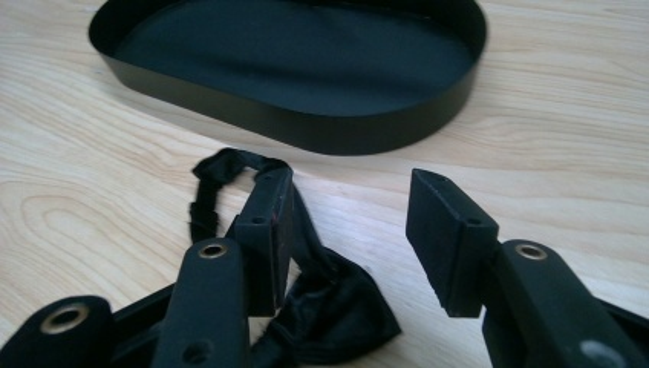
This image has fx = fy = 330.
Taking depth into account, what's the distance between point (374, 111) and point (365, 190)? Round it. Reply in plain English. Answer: approx 6 cm
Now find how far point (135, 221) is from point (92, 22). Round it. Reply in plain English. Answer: It comes to 18 cm.
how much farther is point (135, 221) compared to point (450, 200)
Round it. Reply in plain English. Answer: Around 9 cm deeper.
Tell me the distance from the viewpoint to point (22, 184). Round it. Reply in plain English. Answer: 20 cm from the camera.
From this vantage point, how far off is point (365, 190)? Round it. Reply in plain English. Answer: Roughly 17 cm.
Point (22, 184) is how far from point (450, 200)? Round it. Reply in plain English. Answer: Close to 25 cm.
